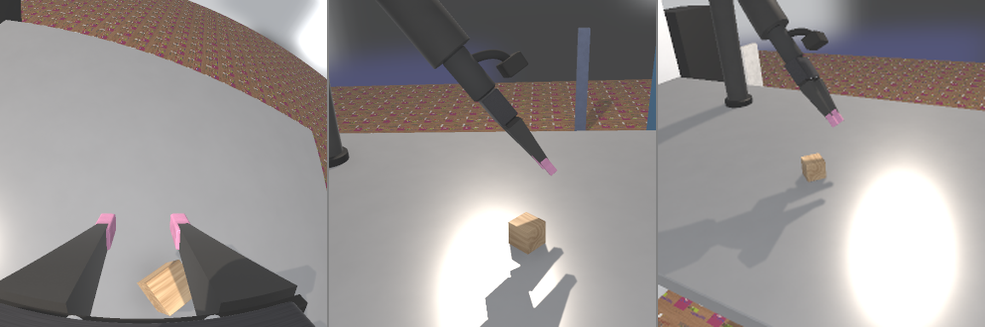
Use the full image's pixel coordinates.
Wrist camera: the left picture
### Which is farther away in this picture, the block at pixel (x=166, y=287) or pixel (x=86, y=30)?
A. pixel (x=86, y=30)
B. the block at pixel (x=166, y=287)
A

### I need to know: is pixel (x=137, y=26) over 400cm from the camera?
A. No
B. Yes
A

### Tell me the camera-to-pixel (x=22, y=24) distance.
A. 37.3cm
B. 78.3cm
A

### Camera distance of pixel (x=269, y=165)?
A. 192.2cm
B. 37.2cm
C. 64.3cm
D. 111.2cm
B

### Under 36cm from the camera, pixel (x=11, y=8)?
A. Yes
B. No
B

